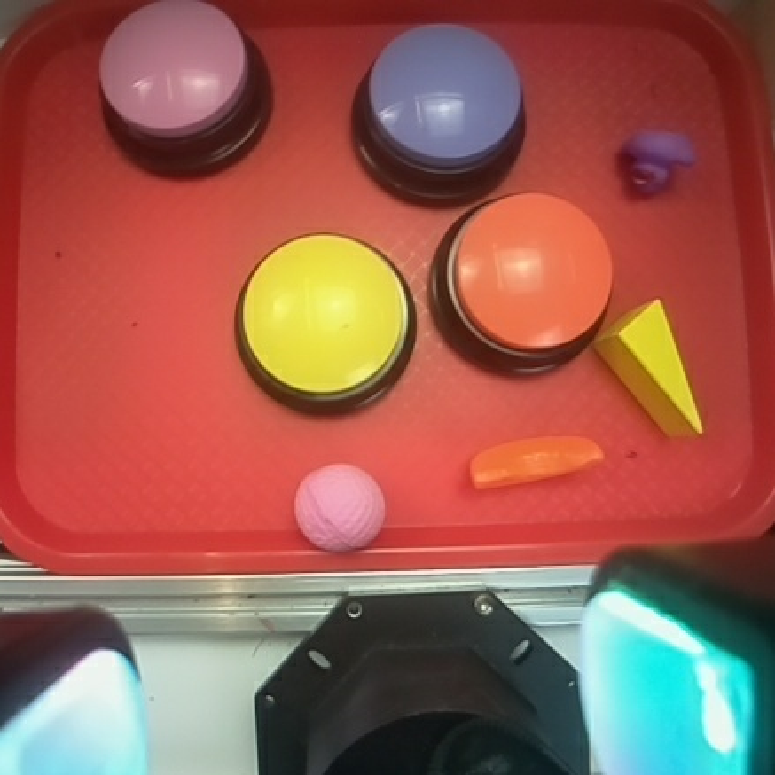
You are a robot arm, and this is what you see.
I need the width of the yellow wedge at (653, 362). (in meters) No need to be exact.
roughly 0.03 meters
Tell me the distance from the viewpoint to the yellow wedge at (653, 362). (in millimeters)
It's about 263 millimeters away.
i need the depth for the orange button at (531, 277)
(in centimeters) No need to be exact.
Roughly 26 centimeters.
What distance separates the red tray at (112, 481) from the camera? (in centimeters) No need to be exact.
About 29 centimeters.
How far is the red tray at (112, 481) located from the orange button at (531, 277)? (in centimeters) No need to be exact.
22 centimeters or so.
